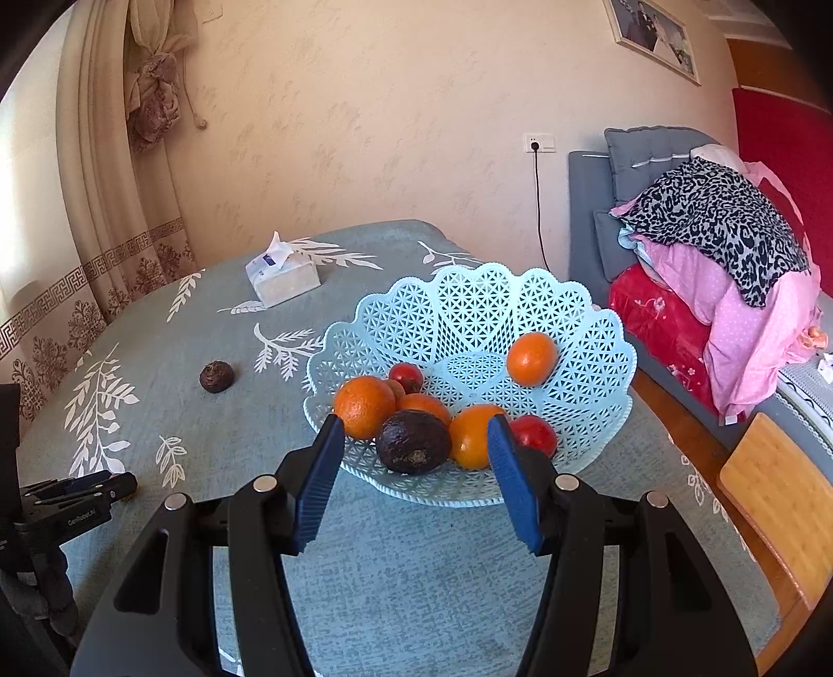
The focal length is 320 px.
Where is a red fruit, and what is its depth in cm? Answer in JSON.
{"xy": [403, 372], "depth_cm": 23.6}
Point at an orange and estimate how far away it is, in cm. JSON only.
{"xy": [469, 450], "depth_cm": 16.9}
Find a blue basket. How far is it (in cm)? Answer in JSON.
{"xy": [455, 325], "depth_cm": 28.6}
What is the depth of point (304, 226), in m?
1.13
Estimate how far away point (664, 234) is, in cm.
93.0
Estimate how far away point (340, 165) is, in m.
1.05
